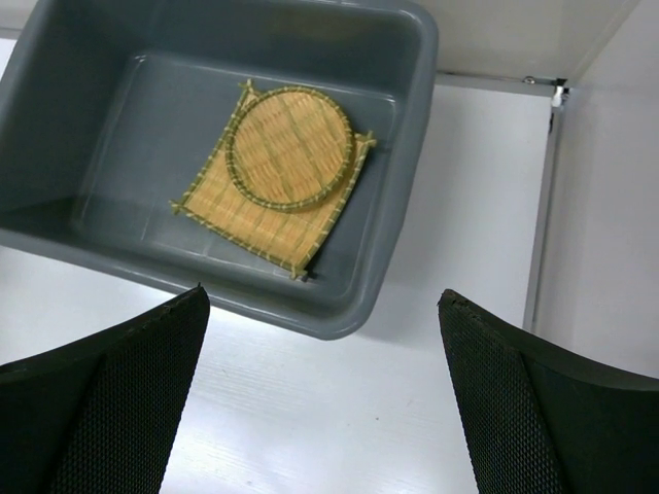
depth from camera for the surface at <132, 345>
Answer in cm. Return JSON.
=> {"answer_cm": 9.4}
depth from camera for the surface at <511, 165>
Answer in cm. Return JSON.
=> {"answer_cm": 54.5}
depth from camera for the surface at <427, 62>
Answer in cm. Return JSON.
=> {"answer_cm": 43.1}
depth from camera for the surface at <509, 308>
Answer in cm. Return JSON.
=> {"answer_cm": 50.9}
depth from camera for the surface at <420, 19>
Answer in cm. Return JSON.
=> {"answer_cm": 43.8}
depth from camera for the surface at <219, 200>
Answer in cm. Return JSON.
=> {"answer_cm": 57.2}
